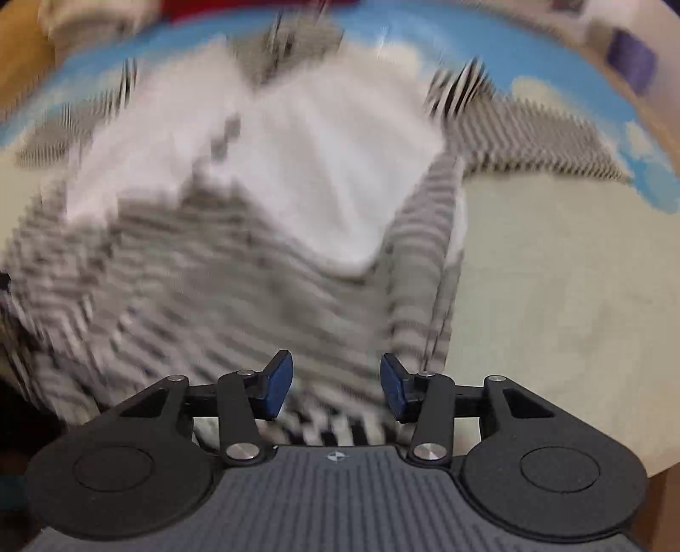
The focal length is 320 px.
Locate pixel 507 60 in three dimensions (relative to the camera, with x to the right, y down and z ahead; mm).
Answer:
(365, -503, 495)

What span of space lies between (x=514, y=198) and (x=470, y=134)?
106mm

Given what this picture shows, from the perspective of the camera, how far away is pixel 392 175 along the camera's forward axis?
1.003 ft

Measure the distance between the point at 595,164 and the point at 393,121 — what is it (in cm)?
32.8

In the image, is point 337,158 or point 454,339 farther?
point 337,158

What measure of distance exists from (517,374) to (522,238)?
140 mm

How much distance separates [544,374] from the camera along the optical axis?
22.4cm

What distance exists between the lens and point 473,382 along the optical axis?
224 mm

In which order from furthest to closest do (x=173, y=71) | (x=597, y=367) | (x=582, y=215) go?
(x=173, y=71) > (x=582, y=215) > (x=597, y=367)

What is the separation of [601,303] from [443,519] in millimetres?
332

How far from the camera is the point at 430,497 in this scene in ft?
0.148

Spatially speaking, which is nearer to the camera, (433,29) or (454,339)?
(454,339)

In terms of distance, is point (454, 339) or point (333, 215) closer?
point (454, 339)

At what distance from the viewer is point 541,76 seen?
48.1cm

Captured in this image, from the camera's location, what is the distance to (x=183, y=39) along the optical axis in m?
0.552

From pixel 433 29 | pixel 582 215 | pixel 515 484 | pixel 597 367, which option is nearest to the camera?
pixel 515 484

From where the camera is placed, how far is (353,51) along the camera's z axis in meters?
0.431

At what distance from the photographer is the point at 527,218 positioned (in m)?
0.294

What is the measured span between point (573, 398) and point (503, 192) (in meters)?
0.225

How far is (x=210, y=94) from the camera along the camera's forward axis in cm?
38.6

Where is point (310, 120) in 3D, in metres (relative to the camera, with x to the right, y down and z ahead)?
(-0.038, -0.201, 0.341)

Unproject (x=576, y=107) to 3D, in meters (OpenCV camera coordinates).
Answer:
(0.475, -0.367, 0.433)

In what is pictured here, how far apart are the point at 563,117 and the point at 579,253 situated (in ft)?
1.070
